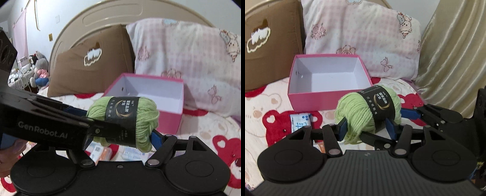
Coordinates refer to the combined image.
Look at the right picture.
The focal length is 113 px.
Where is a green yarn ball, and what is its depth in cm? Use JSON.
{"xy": [364, 111], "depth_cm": 13.8}
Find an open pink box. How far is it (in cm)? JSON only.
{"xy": [329, 78], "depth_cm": 49.9}
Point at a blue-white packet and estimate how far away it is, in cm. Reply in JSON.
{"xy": [301, 122], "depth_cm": 31.5}
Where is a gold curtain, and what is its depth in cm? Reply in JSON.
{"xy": [456, 52], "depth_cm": 60.7}
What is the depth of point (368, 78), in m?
0.42
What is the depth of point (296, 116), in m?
0.32
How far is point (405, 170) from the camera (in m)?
0.05
